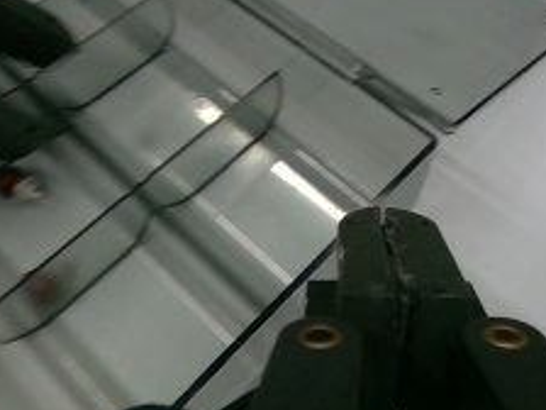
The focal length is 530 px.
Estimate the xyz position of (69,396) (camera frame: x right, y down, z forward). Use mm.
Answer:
(-59, 56, 161)

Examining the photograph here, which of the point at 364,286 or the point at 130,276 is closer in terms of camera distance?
the point at 364,286

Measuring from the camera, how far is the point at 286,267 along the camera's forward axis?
17.3 cm

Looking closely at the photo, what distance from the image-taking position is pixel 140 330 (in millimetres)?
168

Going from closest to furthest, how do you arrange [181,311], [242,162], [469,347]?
[469,347] → [181,311] → [242,162]

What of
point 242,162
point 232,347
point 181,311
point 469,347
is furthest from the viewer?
point 242,162

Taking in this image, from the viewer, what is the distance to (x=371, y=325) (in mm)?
76

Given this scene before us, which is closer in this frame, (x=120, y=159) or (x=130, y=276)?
(x=130, y=276)

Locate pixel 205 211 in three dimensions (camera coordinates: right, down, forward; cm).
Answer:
(-2.2, 0.2, 18.5)

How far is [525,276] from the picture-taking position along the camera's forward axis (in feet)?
0.541

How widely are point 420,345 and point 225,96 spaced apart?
0.151 metres

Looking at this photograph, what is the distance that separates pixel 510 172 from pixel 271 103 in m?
0.089

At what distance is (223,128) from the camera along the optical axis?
17.5 centimetres

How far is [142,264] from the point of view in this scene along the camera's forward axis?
0.178 m

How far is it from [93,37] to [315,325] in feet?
0.512

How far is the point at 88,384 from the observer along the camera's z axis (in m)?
0.162

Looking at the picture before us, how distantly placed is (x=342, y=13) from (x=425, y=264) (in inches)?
6.58

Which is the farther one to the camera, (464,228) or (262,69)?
(262,69)

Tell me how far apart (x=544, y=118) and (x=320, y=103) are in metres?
0.086

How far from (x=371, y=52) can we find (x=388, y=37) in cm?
1.1

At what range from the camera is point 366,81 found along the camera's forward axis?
0.150 m

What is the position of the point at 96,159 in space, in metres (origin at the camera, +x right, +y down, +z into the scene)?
(-0.062, -0.016, 0.198)

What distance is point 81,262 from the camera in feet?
0.540
